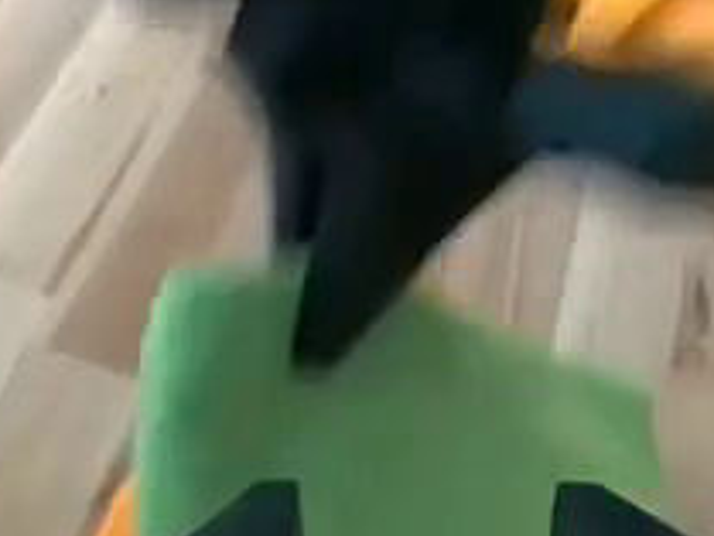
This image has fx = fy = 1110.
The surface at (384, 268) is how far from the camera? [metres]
0.252 metres, roughly.
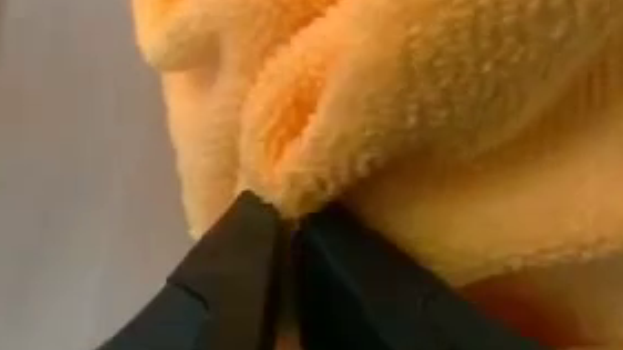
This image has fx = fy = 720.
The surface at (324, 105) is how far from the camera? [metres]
0.091 metres, roughly.
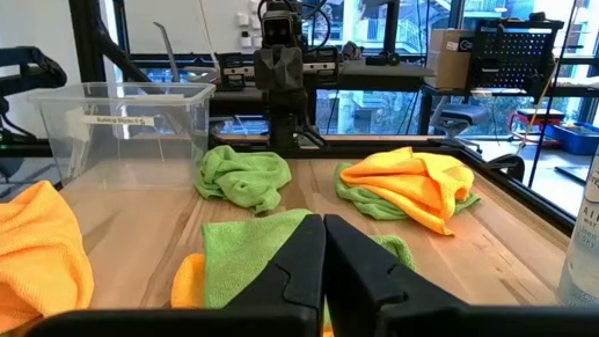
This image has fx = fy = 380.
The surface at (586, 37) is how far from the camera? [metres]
3.601 metres, roughly.
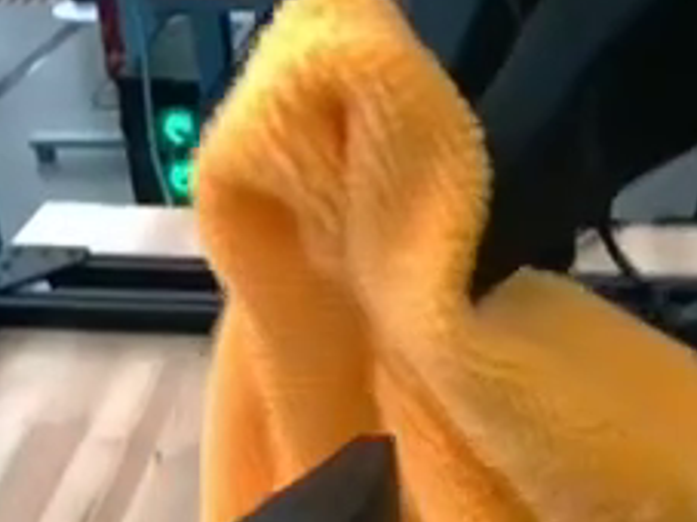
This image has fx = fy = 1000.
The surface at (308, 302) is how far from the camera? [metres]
0.126 metres, roughly.
